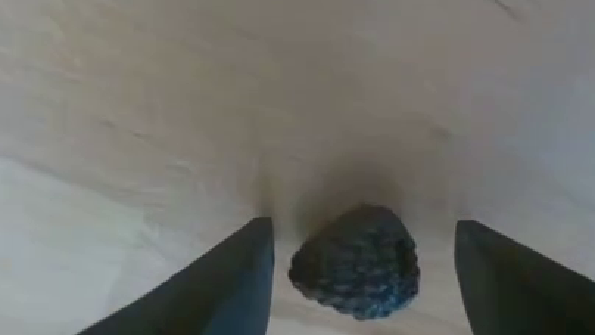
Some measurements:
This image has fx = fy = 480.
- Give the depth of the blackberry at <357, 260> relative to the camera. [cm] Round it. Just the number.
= 10
